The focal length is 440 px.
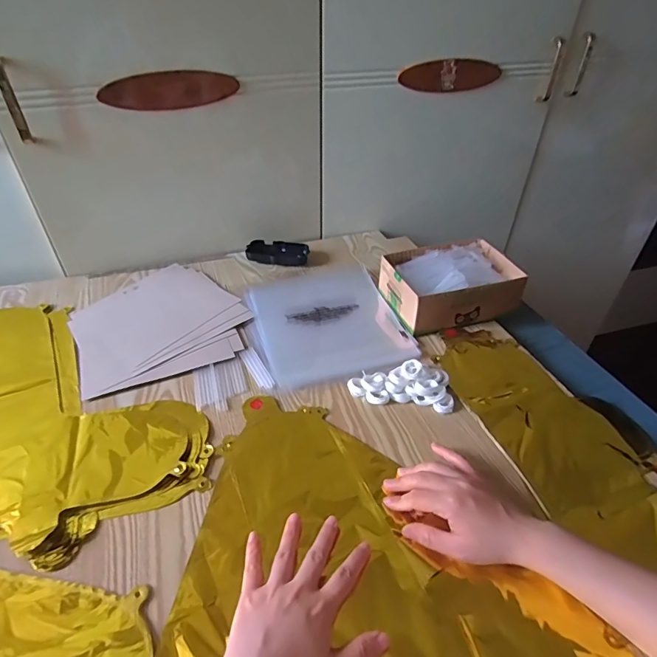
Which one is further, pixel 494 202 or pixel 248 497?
pixel 494 202

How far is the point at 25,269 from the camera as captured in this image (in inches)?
36.41

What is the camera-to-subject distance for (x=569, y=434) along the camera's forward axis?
0.521m

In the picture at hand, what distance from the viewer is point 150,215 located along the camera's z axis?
0.742 metres

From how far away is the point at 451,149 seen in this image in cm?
100.8

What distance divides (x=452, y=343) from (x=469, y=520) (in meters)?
0.280

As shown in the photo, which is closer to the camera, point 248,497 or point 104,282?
point 248,497

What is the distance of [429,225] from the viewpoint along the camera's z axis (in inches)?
46.57

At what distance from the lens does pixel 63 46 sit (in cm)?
57.4

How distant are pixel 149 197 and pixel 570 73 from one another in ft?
2.700

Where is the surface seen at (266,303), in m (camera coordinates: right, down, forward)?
(-0.099, -0.040, 0.693)

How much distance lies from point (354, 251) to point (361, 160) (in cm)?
36.9

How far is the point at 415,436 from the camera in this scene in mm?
514

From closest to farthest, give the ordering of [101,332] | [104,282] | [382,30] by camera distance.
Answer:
[101,332]
[104,282]
[382,30]

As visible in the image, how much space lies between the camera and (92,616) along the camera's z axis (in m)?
0.364

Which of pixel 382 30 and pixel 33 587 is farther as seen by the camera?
pixel 382 30

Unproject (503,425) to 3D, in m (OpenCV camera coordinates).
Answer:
(0.210, 0.117, 0.525)

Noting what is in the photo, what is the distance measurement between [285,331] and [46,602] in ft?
1.321

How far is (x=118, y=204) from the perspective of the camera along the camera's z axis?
71.4 cm

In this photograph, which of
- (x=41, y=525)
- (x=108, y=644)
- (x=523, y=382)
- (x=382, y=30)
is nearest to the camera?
(x=108, y=644)

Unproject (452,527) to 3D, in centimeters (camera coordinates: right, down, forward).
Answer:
(11.4, 18.2, 39.9)

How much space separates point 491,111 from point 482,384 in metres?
0.631

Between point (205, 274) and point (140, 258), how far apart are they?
12.2cm
